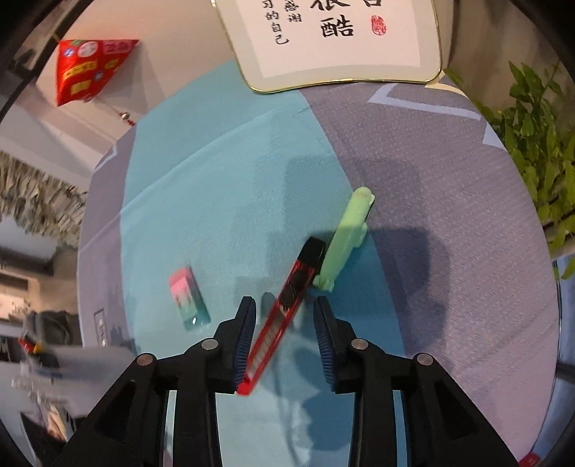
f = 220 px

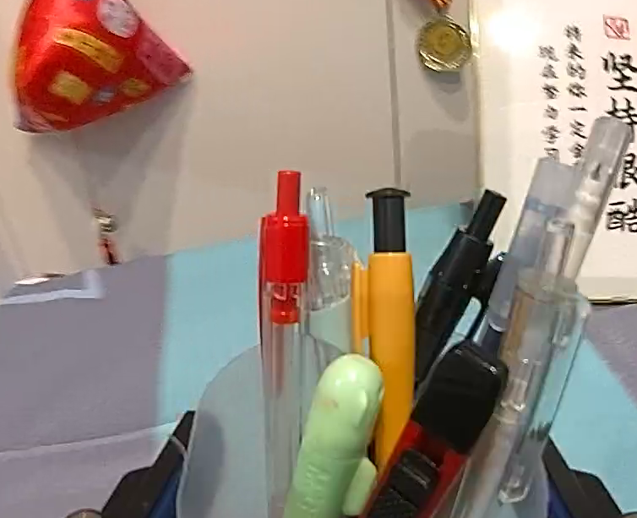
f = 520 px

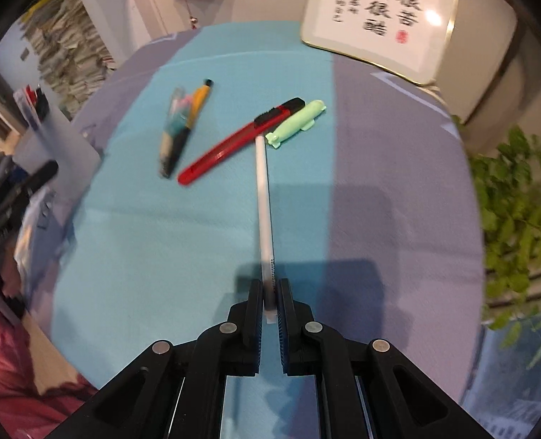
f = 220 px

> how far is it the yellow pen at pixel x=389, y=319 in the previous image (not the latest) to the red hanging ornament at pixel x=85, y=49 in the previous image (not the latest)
427mm
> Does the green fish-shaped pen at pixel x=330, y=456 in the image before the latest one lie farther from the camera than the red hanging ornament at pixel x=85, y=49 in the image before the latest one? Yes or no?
no
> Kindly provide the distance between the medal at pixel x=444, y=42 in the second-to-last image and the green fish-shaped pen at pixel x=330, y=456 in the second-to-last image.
556mm
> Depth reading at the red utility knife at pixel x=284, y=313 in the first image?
132mm
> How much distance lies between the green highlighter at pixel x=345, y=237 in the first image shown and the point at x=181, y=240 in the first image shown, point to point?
136mm
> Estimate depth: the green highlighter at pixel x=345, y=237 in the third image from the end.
126mm
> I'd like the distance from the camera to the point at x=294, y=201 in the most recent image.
149mm
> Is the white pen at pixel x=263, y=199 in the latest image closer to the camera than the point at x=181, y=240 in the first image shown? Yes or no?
yes
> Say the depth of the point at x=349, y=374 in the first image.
64mm
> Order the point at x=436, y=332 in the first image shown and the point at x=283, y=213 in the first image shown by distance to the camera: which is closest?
the point at x=436, y=332 in the first image shown
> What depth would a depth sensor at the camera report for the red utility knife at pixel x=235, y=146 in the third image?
162mm
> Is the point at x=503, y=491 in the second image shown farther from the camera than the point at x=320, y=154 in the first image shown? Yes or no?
no
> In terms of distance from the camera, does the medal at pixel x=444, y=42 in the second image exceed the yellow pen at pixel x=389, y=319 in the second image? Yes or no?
yes
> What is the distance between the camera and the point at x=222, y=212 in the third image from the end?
170mm
